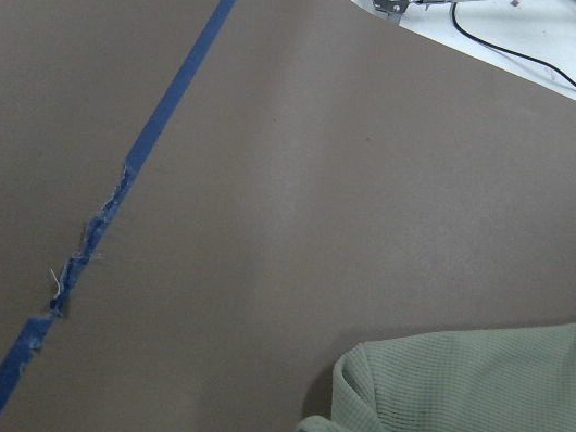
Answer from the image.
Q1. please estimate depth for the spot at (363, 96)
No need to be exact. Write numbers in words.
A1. thirteen inches

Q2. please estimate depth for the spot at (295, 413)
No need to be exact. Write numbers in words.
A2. nine inches

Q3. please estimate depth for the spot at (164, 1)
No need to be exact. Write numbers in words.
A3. thirteen inches

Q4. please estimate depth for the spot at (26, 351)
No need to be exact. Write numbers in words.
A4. nine inches

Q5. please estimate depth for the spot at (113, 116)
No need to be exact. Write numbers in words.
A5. eleven inches

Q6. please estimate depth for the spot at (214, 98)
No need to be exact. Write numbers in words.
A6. twelve inches

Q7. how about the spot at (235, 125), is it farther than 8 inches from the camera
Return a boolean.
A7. true

